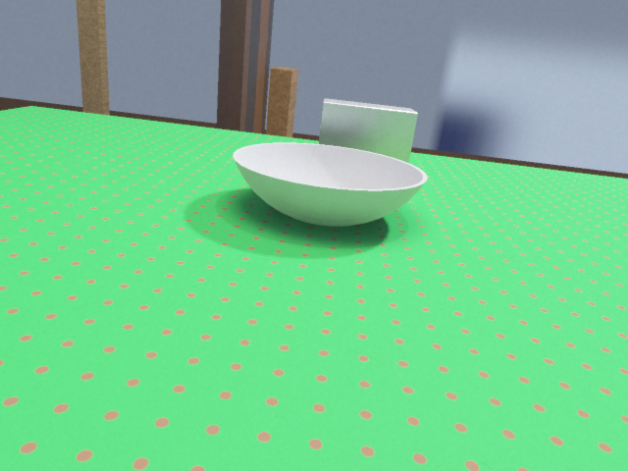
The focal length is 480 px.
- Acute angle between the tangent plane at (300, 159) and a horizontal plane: 56°
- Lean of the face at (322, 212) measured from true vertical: 44°
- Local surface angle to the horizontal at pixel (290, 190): 62°
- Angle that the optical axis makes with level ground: 21°
